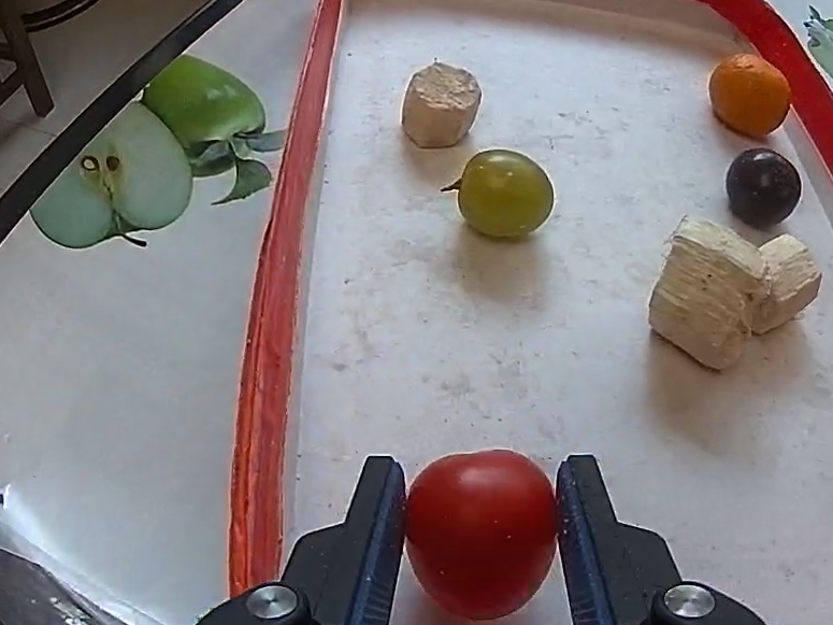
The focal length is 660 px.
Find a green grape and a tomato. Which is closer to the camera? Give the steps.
Green grape: at (506, 194), depth ≈ 18.4 cm
Tomato: at (482, 533), depth ≈ 11.4 cm
Compare the depths: 11.4 < 18.4
Answer: tomato
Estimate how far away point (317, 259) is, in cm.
18.5
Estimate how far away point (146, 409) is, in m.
0.16
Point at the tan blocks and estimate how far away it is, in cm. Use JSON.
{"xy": [711, 294], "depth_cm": 16.4}
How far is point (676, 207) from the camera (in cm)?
22.1
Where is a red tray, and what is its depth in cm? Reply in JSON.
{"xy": [286, 202], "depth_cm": 16.2}
